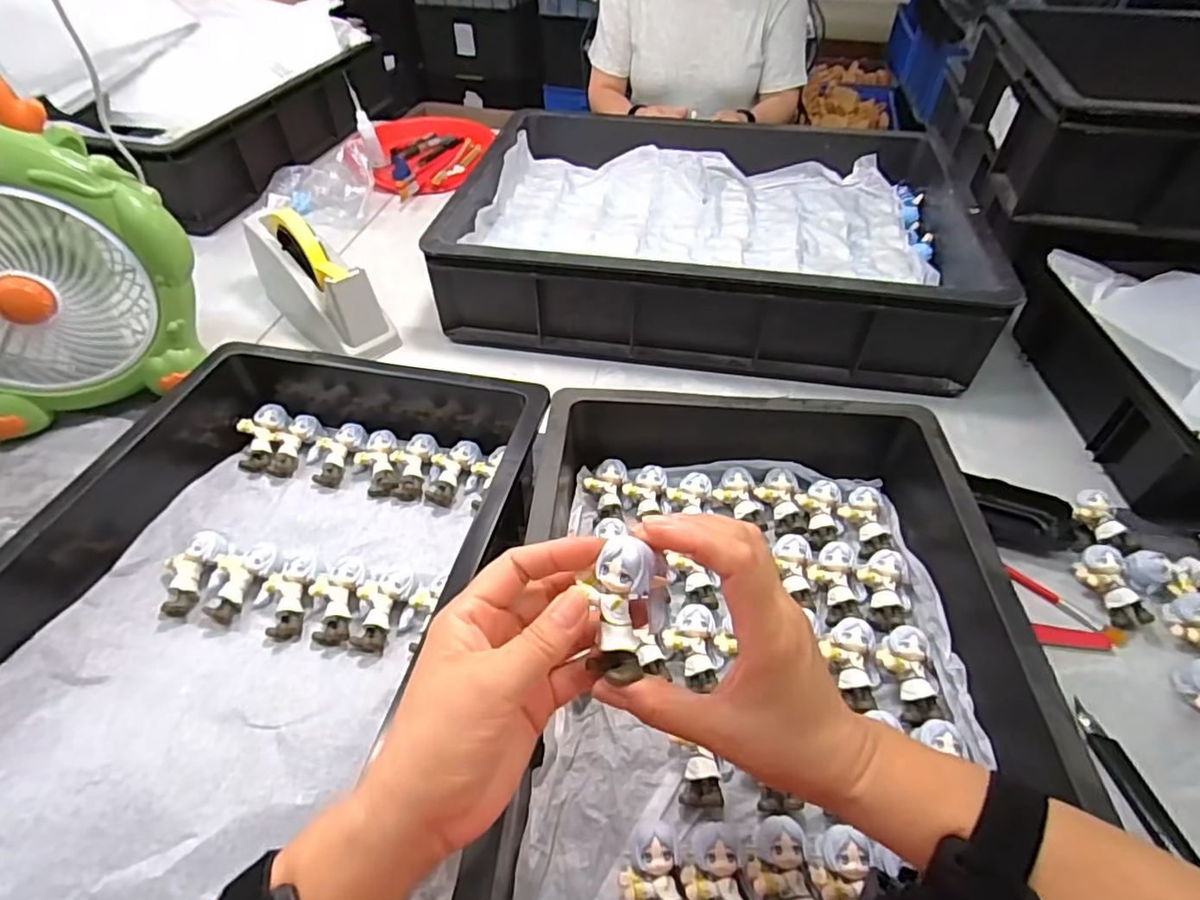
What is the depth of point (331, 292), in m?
0.672
